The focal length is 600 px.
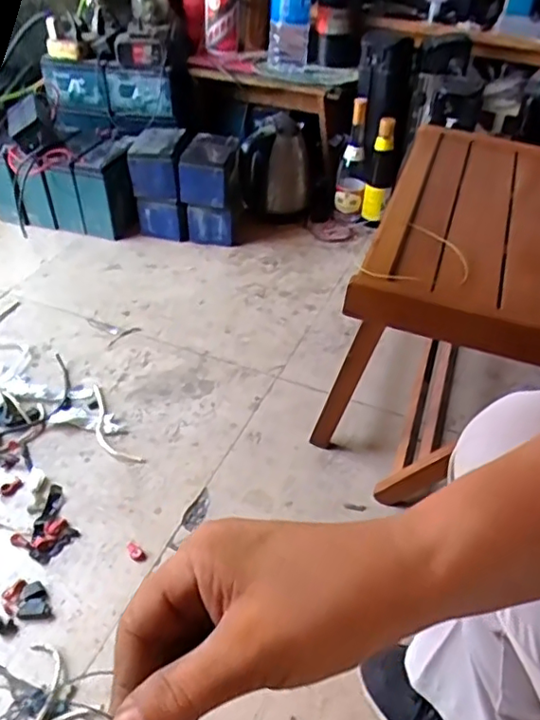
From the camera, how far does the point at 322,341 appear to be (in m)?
1.117

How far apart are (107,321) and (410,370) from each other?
0.580 metres

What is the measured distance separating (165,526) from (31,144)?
0.883 metres

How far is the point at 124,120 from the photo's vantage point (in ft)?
4.710

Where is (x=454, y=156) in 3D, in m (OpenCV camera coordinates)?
(0.298, -0.326, 0.982)

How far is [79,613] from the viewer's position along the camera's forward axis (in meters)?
0.723

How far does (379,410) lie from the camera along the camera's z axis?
39.43 inches

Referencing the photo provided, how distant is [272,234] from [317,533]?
1.247 meters

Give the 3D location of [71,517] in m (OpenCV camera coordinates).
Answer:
(-0.276, 0.220, 0.825)

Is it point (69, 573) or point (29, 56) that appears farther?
point (29, 56)

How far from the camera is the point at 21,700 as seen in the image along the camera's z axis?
645 millimetres

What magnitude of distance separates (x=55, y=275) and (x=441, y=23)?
0.970 metres

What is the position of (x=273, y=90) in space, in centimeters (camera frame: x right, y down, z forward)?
(0.9, -59.0, 136.7)

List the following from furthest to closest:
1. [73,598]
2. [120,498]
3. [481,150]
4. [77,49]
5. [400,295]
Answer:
1. [77,49]
2. [481,150]
3. [120,498]
4. [73,598]
5. [400,295]

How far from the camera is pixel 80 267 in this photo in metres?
1.298

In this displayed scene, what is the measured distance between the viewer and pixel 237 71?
1.389 m

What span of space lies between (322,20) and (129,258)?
26.57 inches

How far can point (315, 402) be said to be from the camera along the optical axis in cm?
99.8

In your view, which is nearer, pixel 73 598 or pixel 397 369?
pixel 73 598

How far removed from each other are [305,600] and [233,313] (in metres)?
1.007

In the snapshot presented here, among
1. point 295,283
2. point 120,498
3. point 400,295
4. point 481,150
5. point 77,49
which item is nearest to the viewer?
point 400,295

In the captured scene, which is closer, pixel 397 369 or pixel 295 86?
pixel 397 369

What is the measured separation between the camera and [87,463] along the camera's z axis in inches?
35.44
